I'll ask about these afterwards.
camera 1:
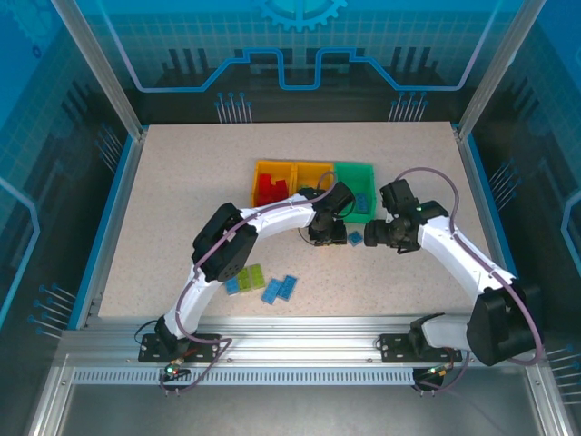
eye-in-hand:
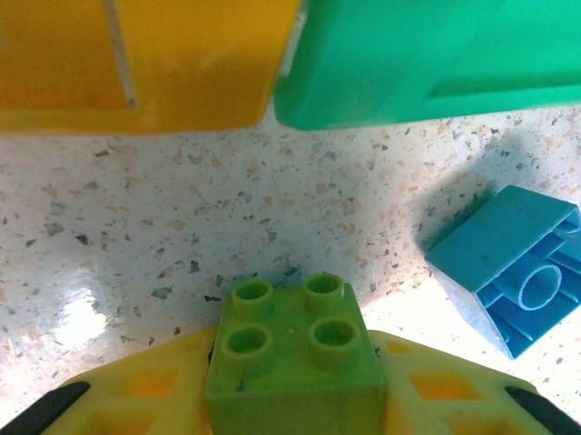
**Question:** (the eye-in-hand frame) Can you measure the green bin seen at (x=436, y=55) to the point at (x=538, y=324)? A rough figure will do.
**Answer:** 4 inches

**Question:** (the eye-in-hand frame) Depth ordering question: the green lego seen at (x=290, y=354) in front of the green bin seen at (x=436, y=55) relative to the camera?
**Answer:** no

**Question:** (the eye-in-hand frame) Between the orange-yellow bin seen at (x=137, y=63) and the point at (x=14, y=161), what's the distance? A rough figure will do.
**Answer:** 2 inches

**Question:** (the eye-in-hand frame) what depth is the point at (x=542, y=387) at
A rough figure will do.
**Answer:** 6 inches

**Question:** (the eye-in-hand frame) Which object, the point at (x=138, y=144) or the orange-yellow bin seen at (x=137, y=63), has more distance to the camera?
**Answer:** the point at (x=138, y=144)

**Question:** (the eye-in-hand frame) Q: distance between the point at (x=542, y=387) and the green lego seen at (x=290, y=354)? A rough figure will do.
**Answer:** 6 inches

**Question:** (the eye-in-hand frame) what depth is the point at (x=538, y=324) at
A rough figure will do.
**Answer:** 4 inches

